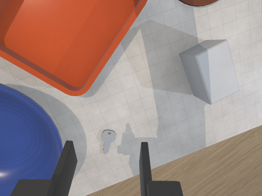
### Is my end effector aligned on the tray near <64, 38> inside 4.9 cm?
no

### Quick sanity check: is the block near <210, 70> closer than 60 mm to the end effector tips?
no

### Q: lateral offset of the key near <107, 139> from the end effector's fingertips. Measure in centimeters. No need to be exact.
2 cm to the left

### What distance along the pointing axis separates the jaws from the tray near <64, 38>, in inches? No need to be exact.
5 in

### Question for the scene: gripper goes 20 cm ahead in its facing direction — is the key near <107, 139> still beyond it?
no

